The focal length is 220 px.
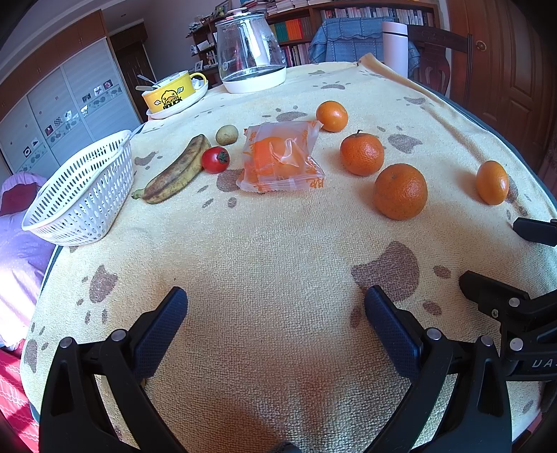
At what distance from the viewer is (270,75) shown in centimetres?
38.4

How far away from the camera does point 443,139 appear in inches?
7.89

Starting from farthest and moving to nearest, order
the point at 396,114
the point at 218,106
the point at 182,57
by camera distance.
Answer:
the point at 182,57, the point at 218,106, the point at 396,114

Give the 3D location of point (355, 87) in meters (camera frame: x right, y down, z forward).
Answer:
(0.145, -0.258, 0.330)

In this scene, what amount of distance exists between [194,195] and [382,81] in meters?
0.437

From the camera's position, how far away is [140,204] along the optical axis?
0.216 m

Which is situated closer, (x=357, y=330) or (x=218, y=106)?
(x=357, y=330)

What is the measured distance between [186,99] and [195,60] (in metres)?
2.853

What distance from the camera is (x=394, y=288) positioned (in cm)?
10.9

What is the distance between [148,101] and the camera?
0.405 metres

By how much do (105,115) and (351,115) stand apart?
3.718 metres

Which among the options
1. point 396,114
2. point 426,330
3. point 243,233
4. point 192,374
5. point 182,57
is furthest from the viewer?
point 182,57

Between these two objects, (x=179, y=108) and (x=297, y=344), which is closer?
(x=297, y=344)

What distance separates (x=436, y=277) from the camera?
0.106 metres

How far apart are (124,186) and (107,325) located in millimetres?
161

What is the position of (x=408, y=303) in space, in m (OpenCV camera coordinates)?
(0.073, 0.043, 0.102)

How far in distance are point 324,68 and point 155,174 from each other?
498 millimetres

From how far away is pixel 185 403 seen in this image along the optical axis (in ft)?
0.270

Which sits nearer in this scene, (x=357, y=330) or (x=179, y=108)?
(x=357, y=330)

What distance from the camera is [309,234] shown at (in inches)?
5.75

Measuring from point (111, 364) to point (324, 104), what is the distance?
0.911 ft

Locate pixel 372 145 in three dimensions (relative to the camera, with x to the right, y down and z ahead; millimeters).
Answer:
(77, -66, 159)

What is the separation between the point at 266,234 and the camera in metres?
0.153
